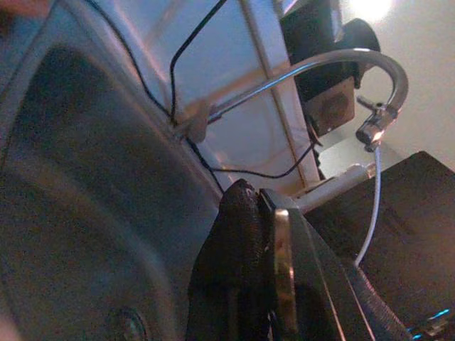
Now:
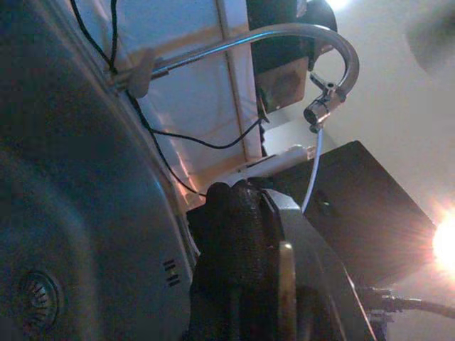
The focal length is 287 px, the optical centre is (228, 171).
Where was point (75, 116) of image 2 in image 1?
[148, 167]
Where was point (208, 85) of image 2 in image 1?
[258, 120]
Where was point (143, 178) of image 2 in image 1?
[209, 215]
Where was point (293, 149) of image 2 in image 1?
[351, 169]
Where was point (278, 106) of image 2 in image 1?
[329, 129]
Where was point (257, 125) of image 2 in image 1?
[310, 150]
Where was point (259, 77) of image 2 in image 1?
[306, 105]
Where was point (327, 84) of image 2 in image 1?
[375, 105]
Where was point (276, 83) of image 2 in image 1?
[324, 107]
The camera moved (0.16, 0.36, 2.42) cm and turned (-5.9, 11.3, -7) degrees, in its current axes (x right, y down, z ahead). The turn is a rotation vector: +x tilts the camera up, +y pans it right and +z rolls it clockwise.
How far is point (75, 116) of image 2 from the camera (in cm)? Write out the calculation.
Same point in image 1: (148, 167)
Lens distortion: small
With the camera's turn undone = (148, 167) rotated by (5.9, -11.3, 7) degrees = (85, 121)
Shift in x = 85 - 75 = 10 px
Pixels from centre = 85 - 228 = -143 px
Depth = (focal length * move right - pixels from centre * move ahead) / shift = (287 * 0.16 - (-143) * 2.42) / 10 = (45.92 - (-346.06)) / 10 = 391.98 / 10 = 39.2 cm
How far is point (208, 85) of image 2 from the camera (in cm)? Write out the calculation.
Same point in image 1: (258, 120)
Lens distortion: small
With the camera's turn undone = (258, 120) rotated by (5.9, -11.3, 7) degrees = (209, 90)
Shift in y = 90 - 85 = 5 px, too small to triangulate
Depth ≈ 54.4 cm
